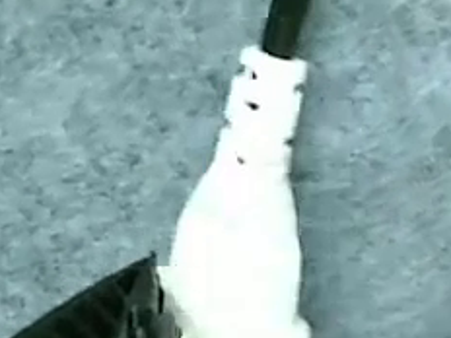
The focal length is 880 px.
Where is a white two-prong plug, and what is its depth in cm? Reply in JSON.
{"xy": [230, 276], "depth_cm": 11.2}
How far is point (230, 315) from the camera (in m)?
0.112
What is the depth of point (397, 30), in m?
0.115
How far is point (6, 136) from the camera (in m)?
0.116
